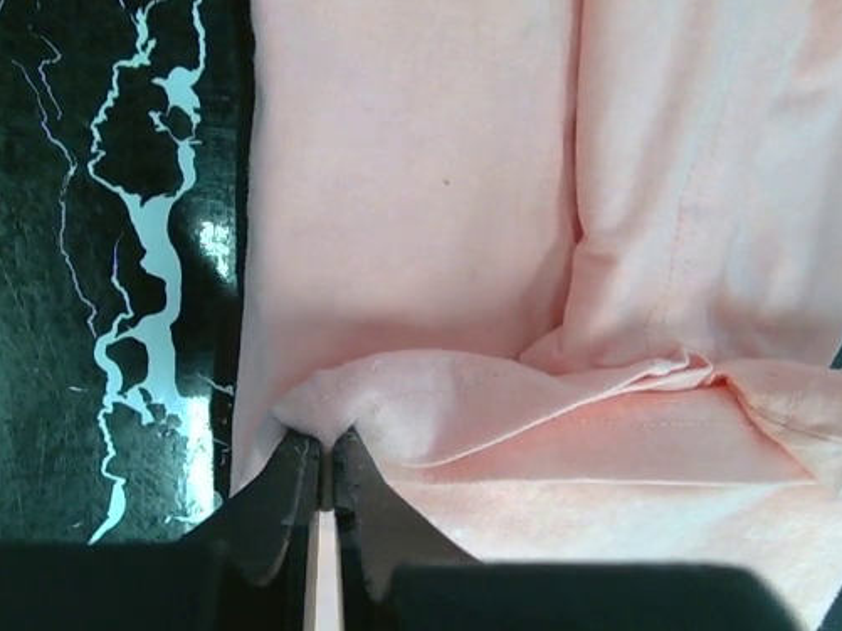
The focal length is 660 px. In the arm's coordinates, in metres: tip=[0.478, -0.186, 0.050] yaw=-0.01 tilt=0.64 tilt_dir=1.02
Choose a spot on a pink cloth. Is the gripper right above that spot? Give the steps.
Pink cloth: pixel (560, 206)
Spot straight below the gripper: (296, 402)
Gap right in the image ~ 0.075 m
Gap up in the image ~ 0.049 m
Image right, in the arm's axes = (cos(yaw), sin(yaw)) = (cos(-0.01), sin(-0.01)) = (1.000, -0.010)
Image up, in the arm's axes = (-sin(yaw), cos(yaw)) = (0.010, 1.000)
Move = gap right * image right + gap up * image up = 0.075 * (1.000, -0.010) + 0.049 * (0.010, 1.000) = (0.075, 0.048) m
New position = tip + move = (0.478, -0.186) + (0.075, 0.048) = (0.553, -0.138) m
Distance to move = sqrt(0.075**2 + 0.048**2) = 0.089 m
Lined up (within 0.02 m)? 0.089 >= 0.02, so no
